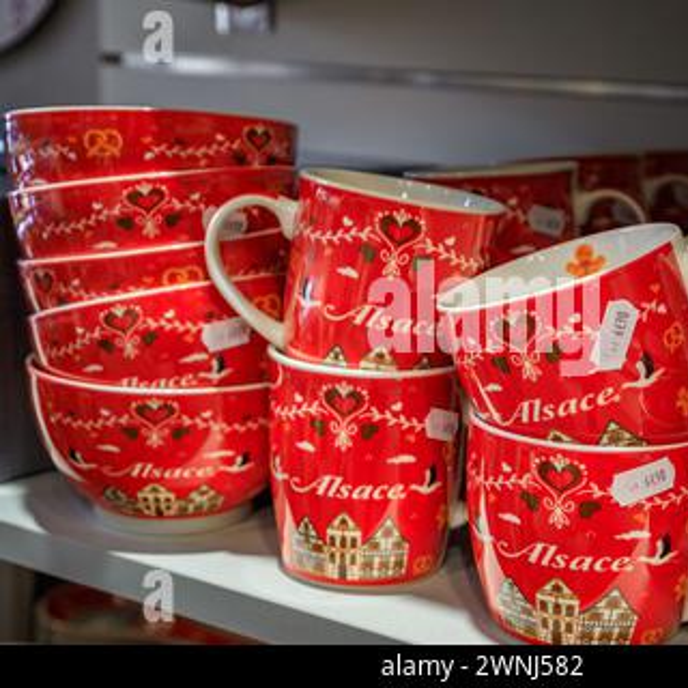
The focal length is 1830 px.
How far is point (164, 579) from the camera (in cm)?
80.1
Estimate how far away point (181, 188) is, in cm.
80.9
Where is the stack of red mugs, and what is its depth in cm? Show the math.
Position in the image: (598, 435)
Opposite edges: (590, 641), (603, 233)
Size in pixels = √((603 − 590)² + (641 − 233)²) = 408 px
True size ≈ 15.9 cm
Depth = focal length × true size / size in pixels = 1830 × 15.9 / 408 = 71.3 cm
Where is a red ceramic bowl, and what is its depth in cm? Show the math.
Position in the image: (138, 209)
Opposite edges: (16, 226), (293, 185)
Size in pixels = √((293 − 16)² + (226 − 185)²) = 280 px
True size ≈ 12.4 cm
Depth = focal length × true size / size in pixels = 1830 × 12.4 / 280 = 81.0 cm
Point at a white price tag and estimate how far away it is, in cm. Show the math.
Position in the image: (615, 336)
Opposite edges: (603, 368), (626, 302)
Size in pixels = √((626 − 603)² + (368 − 302)²) = 70 px
True size ≈ 2.7 cm
Depth = focal length × true size / size in pixels = 1830 × 2.7 / 70 = 70.6 cm
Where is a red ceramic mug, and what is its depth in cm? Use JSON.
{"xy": [594, 340], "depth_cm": 69.4}
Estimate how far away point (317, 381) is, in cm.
76.3
